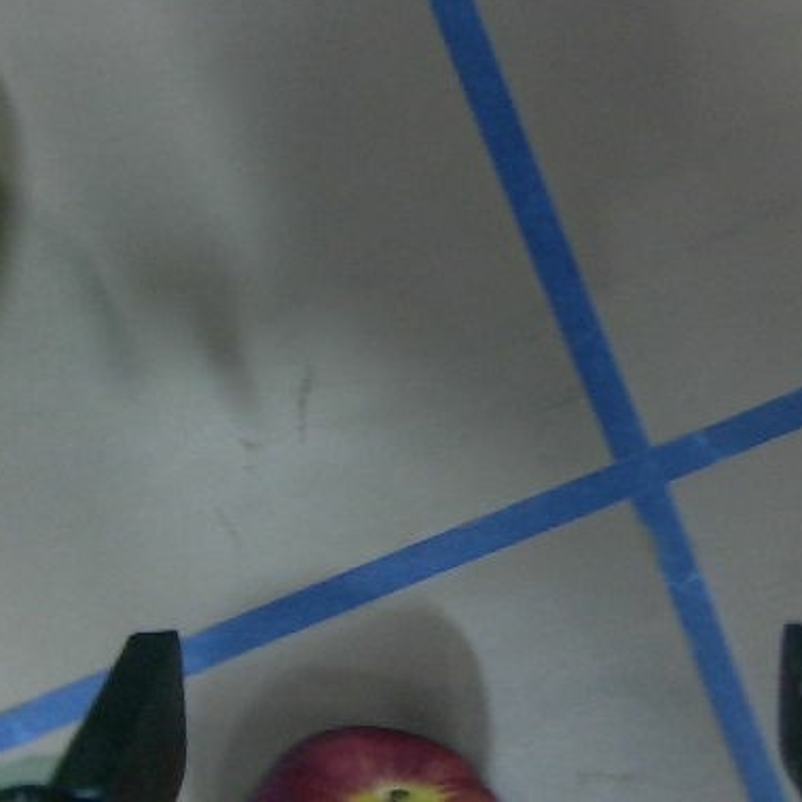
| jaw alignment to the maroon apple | Left by 2.7 centimeters and down by 6.8 centimeters |
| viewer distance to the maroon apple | 24.5 centimeters |
